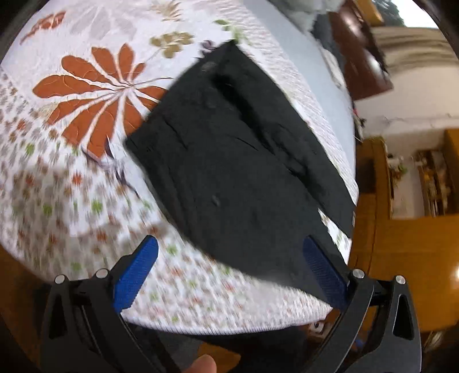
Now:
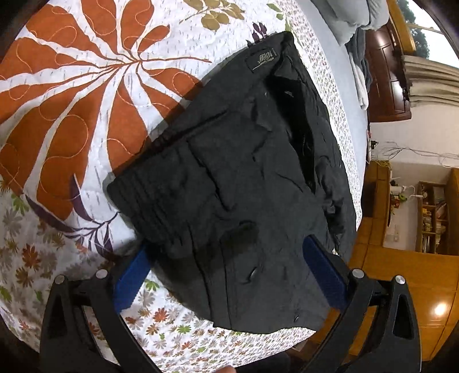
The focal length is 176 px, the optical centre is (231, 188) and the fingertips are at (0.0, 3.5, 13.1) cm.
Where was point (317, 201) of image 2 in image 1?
[278, 160]
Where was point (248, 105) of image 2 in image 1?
[198, 96]
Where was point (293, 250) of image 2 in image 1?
[260, 198]
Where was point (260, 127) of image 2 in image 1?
[208, 108]
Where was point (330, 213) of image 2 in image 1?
[298, 171]
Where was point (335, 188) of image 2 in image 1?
[296, 150]
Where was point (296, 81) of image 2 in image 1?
[235, 75]
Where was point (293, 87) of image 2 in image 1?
[231, 79]
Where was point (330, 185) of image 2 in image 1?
[289, 147]
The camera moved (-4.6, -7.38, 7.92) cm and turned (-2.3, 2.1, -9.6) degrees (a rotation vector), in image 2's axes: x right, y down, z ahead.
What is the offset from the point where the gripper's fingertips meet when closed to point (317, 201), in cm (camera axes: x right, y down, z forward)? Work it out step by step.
In image 1: (278, 160)
Lens distortion: too large to triangulate
Depth by eye ~ 25.4 cm
Right of the camera ~ 13.7 cm
Down from the camera ~ 2.2 cm
From the fingertips = (right, down, depth) - fingertips = (13.7, 2.2, 25.4) - (0.0, 3.5, 13.1) = (13.7, -1.3, 12.3) cm
Is that point where the fingertips would close? no
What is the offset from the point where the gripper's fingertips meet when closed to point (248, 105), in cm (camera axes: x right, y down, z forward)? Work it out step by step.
In image 1: (198, 96)
Lens distortion: too large to triangulate
Depth by eye ~ 13.9 cm
Right of the camera ~ 1.5 cm
Down from the camera ~ -7.1 cm
From the fingertips = (right, down, depth) - fingertips = (1.5, -7.1, 13.9) - (0.0, 3.5, 13.1) = (1.5, -10.6, 0.8) cm
Is that point where the fingertips would close? no
